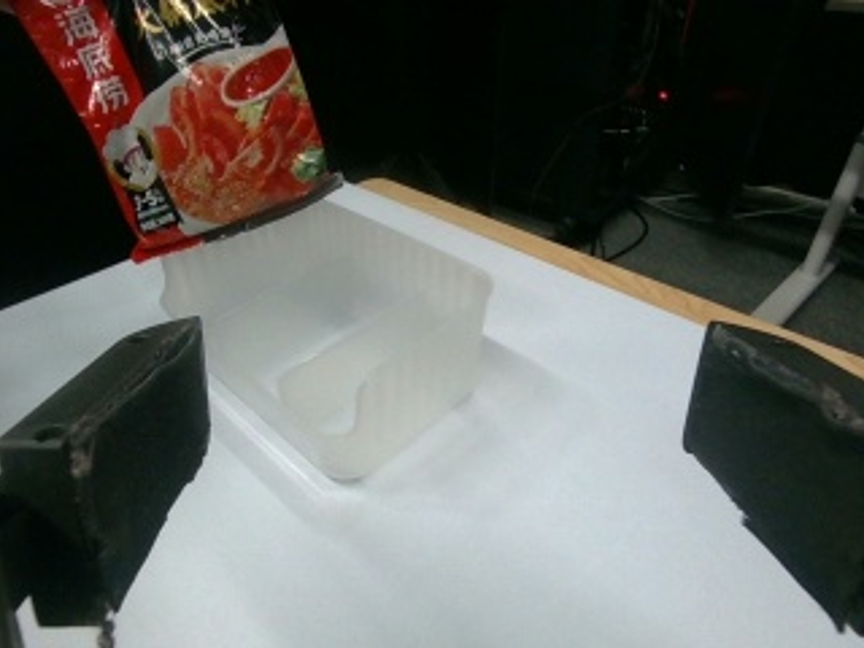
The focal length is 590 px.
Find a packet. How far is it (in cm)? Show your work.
Pixel: (187, 114)
Endpoints: (87, 128), (289, 45)
Size in pixels = √((289 − 87)² + (128 − 45)²) = 218 px
True size ≈ 13.1 cm
Distance from the camera = focal length × true size / size in pixels = 590 × 13.1 / 218 = 35.5 cm
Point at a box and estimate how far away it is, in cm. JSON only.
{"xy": [425, 352], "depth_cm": 33.8}
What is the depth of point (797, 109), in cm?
165.7
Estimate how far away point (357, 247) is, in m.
0.46
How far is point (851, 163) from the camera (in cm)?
135.3
